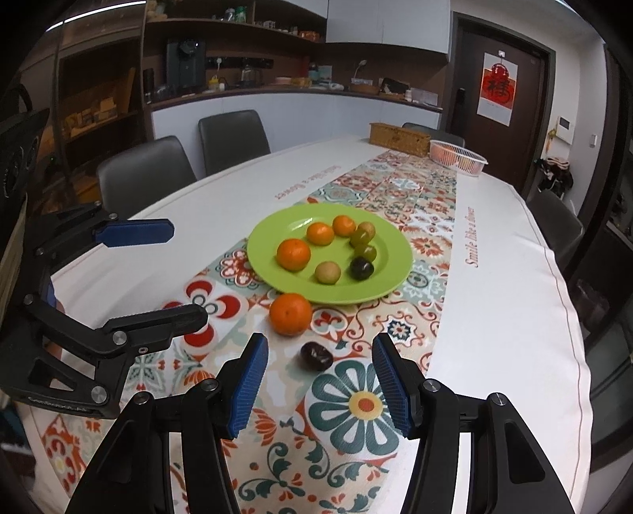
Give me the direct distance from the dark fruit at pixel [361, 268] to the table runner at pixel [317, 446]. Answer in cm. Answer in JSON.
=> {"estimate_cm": 19.0}
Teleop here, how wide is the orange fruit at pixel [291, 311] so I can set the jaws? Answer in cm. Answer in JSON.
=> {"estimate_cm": 3.9}
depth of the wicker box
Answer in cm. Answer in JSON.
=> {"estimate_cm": 86.5}
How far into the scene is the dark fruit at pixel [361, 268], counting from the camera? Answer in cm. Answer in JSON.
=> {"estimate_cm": 27.3}
